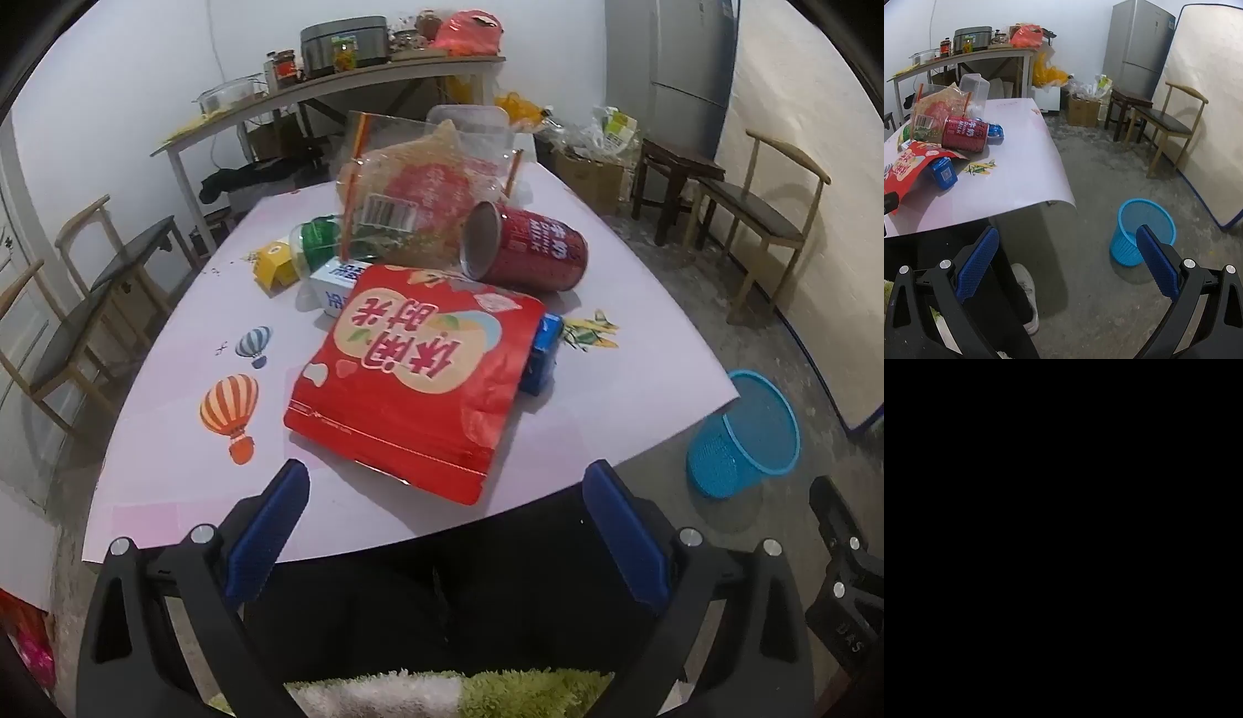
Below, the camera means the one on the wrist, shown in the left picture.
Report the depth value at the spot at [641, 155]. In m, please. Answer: 1.131 metres
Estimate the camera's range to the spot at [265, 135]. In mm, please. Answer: 1269 millimetres
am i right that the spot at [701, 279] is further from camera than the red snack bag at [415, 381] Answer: yes
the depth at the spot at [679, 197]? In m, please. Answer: 1.027 metres
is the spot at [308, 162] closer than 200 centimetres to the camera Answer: yes
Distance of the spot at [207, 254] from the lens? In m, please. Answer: 1.456 metres
